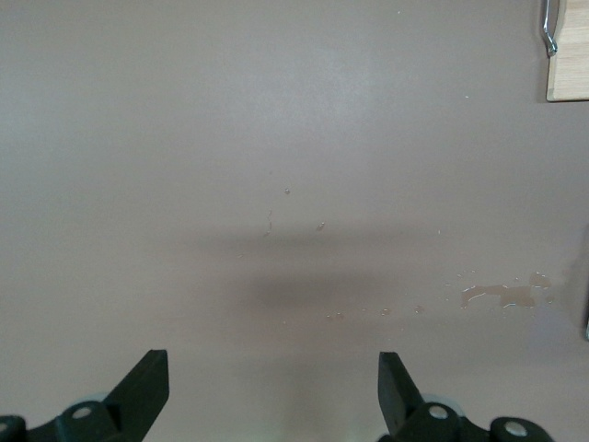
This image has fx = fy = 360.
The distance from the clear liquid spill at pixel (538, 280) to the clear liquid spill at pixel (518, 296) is 3.9 centimetres.
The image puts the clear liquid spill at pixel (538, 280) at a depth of 56.2 centimetres.
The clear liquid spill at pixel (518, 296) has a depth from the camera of 56.8 centimetres.
